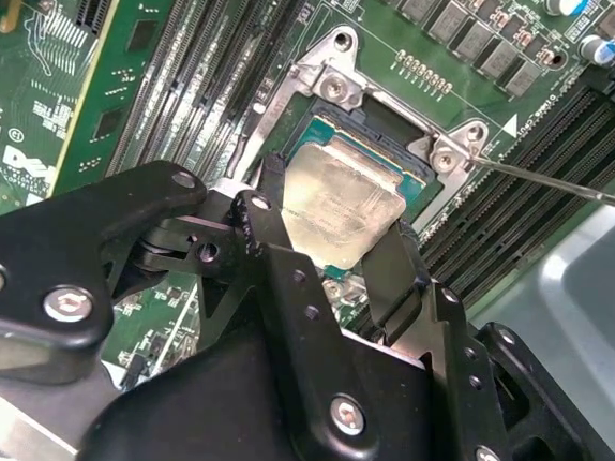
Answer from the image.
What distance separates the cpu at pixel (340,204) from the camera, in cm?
Roughly 14.6 centimeters.

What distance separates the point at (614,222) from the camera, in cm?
Roughly 16.3 centimeters.

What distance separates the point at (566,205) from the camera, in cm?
Roughly 16.2 centimeters.

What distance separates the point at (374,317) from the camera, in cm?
Roughly 13.5 centimeters.

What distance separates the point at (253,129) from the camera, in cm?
Roughly 14.8 centimeters.

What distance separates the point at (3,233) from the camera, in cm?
Roughly 6.5 centimeters.

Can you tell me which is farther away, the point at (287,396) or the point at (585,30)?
The point at (585,30), by depth.

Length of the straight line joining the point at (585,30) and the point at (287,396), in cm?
Just about 14.1 centimeters.

